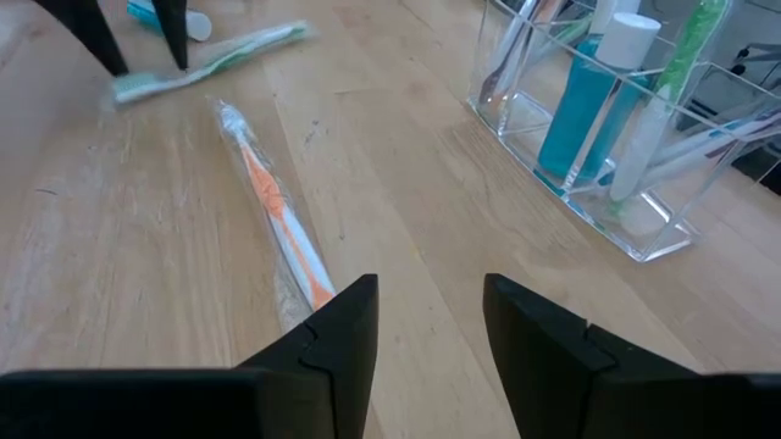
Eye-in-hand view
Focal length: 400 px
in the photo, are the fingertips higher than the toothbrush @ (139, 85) No.
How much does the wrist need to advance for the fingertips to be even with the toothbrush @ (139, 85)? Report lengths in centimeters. About 21.3 cm along the axis.
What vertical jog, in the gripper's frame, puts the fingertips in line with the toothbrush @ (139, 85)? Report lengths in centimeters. You'd move 4.8 cm up.
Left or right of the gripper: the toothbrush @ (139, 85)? It's left for the toothbrush @ (139, 85).
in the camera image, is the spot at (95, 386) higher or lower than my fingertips The spot at (95, 386) is lower in the camera image.
